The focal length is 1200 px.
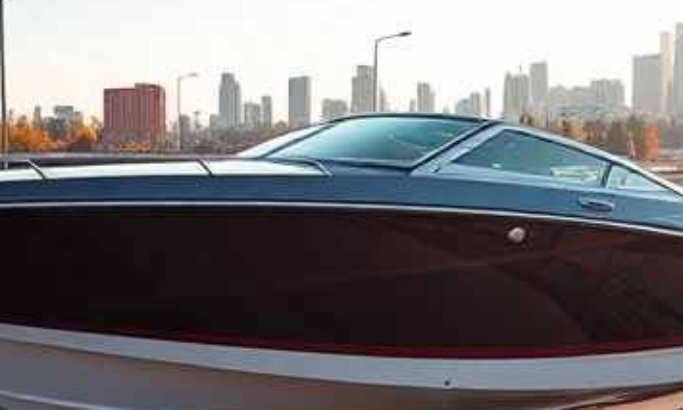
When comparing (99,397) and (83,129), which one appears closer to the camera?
(99,397)

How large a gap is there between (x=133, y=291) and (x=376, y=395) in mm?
1492

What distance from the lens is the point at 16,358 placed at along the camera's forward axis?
5841 millimetres

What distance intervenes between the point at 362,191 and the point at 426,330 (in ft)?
2.85

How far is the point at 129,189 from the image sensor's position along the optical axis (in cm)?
574

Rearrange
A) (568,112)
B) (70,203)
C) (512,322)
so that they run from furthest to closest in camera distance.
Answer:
1. (568,112)
2. (512,322)
3. (70,203)

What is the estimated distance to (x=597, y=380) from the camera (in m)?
7.23

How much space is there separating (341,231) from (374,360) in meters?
0.74

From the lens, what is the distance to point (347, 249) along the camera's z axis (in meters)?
6.17

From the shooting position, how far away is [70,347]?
577 cm

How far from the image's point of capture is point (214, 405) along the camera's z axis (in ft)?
20.0

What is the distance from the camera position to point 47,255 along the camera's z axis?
18.5ft

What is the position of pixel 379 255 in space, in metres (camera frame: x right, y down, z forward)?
(0.20, 0.26, 6.27)

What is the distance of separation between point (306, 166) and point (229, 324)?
3.56 feet

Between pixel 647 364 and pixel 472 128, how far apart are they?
1906mm

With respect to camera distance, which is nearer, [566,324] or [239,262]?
[239,262]

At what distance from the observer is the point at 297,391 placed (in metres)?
6.23

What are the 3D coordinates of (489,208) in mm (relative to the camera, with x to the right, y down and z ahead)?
(815, 23, 6567)

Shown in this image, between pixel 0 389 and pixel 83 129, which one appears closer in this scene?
pixel 0 389

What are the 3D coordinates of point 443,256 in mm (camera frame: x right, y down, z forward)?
(553, 282, 6458)

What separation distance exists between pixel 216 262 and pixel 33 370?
1045 mm

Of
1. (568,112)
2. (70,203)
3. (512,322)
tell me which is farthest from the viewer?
(568,112)

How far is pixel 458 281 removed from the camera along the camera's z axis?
654 cm
